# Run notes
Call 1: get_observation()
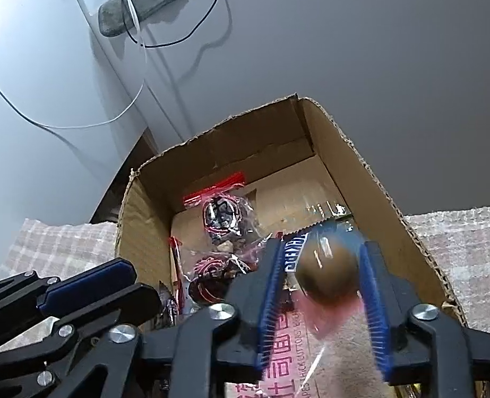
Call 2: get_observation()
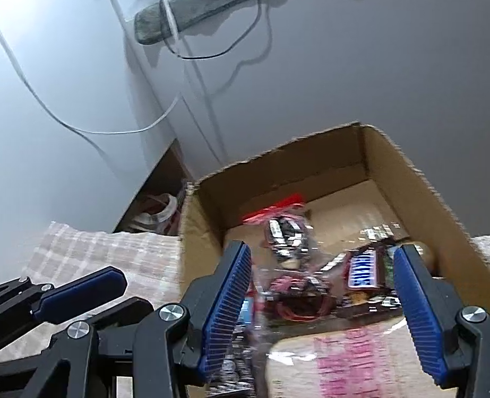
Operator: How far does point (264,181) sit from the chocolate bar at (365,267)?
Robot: 5.1 inches
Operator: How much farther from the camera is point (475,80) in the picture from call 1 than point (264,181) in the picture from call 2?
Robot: 6.6 inches
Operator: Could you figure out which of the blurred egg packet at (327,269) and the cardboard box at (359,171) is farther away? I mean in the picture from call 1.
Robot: The cardboard box
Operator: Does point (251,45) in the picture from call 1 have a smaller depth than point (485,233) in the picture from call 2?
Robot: Yes
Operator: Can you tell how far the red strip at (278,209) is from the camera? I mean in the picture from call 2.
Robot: 10.7 inches
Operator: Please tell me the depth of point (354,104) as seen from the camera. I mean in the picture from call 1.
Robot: 23.1 inches
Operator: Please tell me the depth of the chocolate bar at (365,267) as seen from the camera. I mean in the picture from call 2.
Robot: 7.7 inches
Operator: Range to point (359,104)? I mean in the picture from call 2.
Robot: 22.7 inches
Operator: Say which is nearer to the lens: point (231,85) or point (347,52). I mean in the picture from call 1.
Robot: Point (347,52)
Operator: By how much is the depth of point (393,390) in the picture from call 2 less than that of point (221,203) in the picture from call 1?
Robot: 4.6 inches
